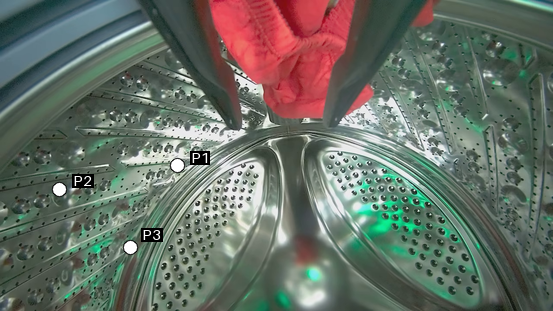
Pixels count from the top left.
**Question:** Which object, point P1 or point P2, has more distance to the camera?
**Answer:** Point P1.

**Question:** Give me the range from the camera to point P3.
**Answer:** 11.2 in.

